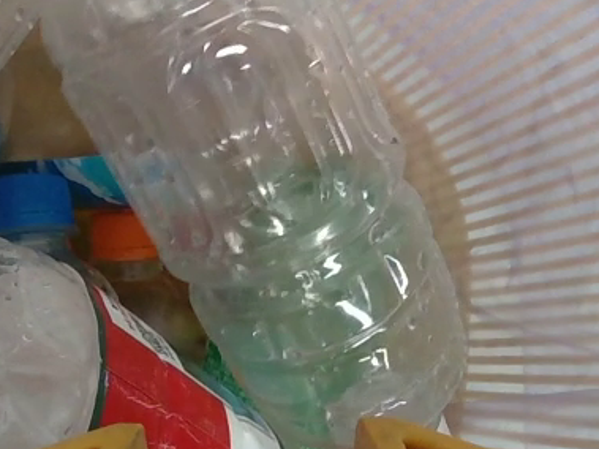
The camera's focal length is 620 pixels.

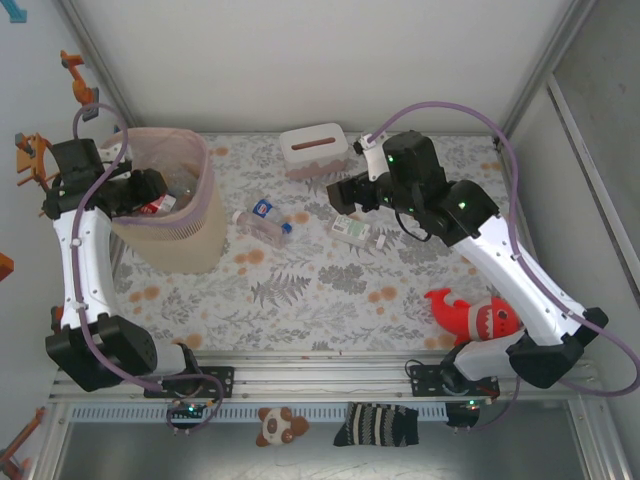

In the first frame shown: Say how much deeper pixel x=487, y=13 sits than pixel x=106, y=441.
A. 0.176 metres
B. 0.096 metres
B
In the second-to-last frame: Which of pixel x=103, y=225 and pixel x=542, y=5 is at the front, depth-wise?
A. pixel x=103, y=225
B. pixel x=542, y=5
B
